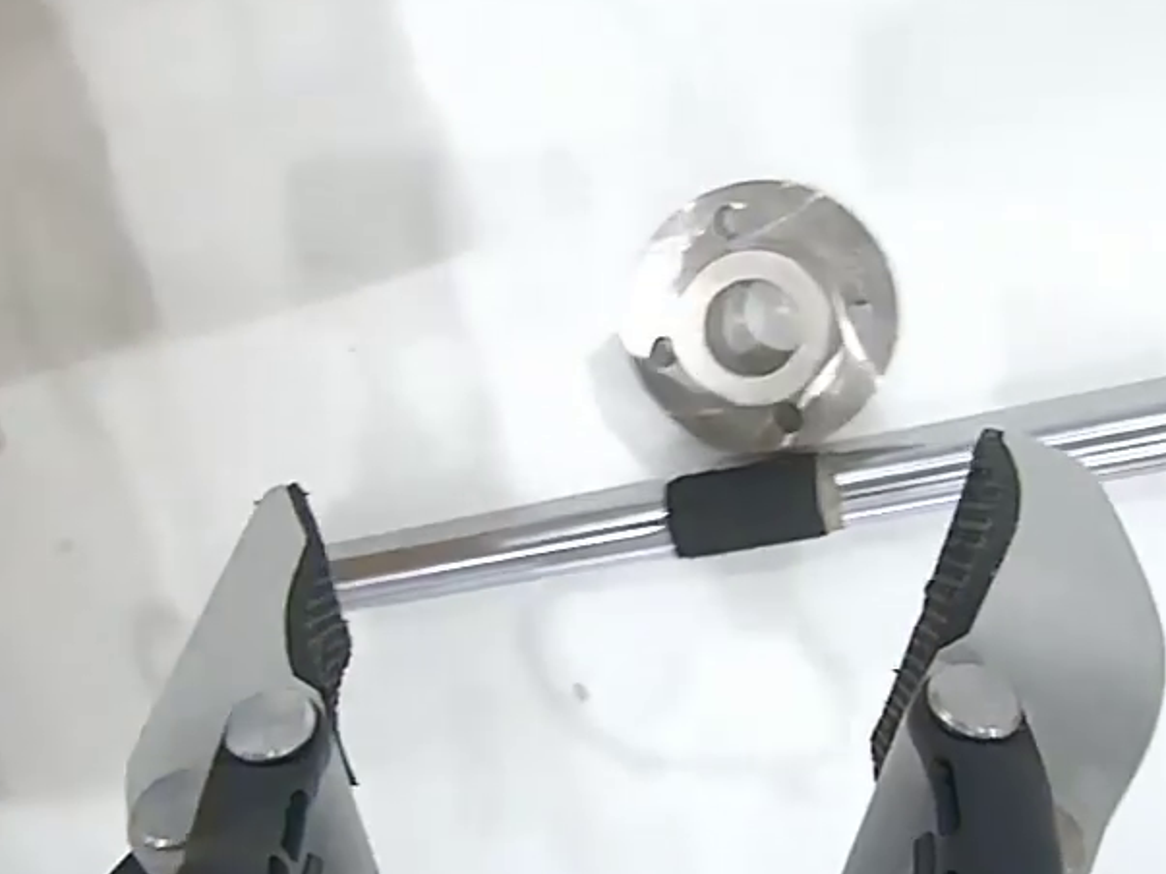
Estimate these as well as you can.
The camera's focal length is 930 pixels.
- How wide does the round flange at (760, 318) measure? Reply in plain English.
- The breadth of the round flange at (760, 318) is about 2.2 inches.
